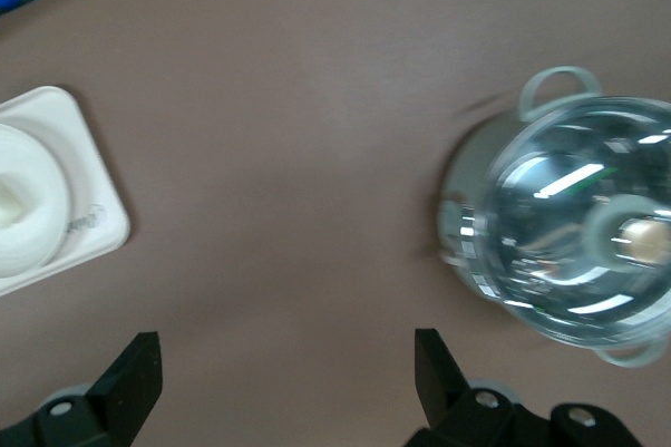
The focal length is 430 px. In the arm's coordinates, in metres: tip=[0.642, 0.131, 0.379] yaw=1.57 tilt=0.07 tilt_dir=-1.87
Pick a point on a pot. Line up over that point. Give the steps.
Pot: pixel (555, 206)
Where the gripper would land: (324, 199)
Gap right in the image ≈ 0.261 m
Gap up in the image ≈ -0.004 m
Image right, in the arm's axes = (cos(yaw), sin(yaw)) = (cos(1.57), sin(1.57)) = (0.001, 1.000)
Image up, in the arm's axes = (-sin(yaw), cos(yaw)) = (-1.000, 0.001)
Move = gap right × image right + gap up × image up = 0.261 × (0.001, 1.000) + (-0.004) × (-1.000, 0.001) = (0.004, 0.261) m
Target = tip + move = (0.642, 0.131) + (0.004, 0.261) = (0.646, 0.392) m
Distance to move = √(0.004² + 0.261²) = 0.261 m
Lined up before moving (within 0.02 m)? 0.261 ≥ 0.02, so no
